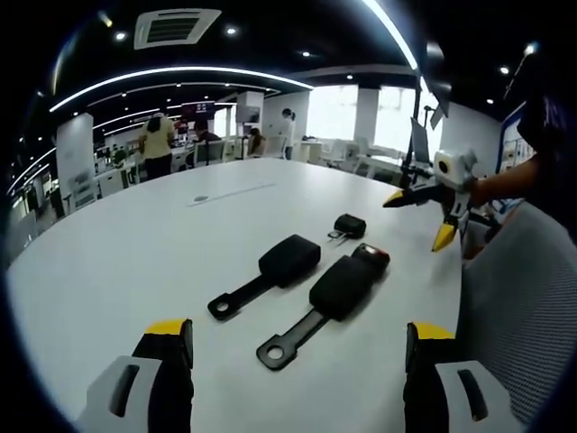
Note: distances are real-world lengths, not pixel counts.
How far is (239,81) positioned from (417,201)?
560.1 centimetres

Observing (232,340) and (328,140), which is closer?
(232,340)

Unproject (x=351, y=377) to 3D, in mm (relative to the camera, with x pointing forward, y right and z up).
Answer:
(125, 49, -128)

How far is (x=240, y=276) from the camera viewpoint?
0.773ft

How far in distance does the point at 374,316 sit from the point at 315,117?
5.07 m

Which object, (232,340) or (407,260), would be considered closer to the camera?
(232,340)

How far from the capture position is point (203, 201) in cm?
45.8

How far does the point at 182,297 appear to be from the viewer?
0.633 ft

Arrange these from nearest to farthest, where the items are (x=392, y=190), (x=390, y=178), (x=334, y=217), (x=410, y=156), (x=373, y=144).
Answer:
(x=334, y=217) < (x=392, y=190) < (x=410, y=156) < (x=390, y=178) < (x=373, y=144)

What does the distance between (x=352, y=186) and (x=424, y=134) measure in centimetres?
56.5

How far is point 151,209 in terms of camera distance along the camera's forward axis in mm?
414

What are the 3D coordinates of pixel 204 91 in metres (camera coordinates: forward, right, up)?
(4.120, -2.749, 4.206)

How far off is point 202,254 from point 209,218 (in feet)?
0.42

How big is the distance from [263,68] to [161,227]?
4.96 m

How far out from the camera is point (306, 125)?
4.50 metres

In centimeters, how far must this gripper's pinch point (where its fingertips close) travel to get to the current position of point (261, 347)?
6.9

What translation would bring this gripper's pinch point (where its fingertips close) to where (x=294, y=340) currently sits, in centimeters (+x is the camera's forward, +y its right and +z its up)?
(4.2, -0.4, -4.3)

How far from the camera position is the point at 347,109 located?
11.835 ft

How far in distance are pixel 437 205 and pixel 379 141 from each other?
11.570ft

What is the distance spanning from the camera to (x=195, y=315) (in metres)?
0.17

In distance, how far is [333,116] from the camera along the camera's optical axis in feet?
12.83

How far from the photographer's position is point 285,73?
355.0 centimetres

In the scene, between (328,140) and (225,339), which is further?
(328,140)

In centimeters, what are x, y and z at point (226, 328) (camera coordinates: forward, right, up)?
(16.6, -6.9, -9.9)

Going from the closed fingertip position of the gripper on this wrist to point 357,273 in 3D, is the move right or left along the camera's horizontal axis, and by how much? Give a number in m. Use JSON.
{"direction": "right", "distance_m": 0.066}

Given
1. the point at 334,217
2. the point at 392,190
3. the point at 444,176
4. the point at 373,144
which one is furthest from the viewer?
the point at 373,144

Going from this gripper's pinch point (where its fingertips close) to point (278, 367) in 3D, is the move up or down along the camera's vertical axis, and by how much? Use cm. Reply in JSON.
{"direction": "down", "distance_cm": 6.0}
